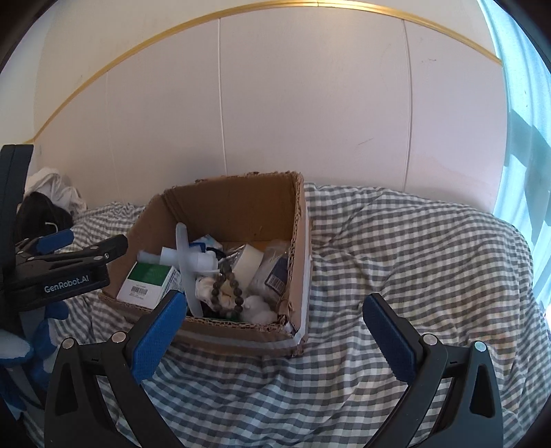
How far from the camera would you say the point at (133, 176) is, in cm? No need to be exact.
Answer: 51 centimetres
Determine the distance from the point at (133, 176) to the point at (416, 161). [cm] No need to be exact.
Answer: 73 centimetres
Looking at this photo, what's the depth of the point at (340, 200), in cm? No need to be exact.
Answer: 39 centimetres
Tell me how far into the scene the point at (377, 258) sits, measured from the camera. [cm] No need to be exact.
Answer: 35 centimetres
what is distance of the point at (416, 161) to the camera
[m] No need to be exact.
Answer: 0.35 metres
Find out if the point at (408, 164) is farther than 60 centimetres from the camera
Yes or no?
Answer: no
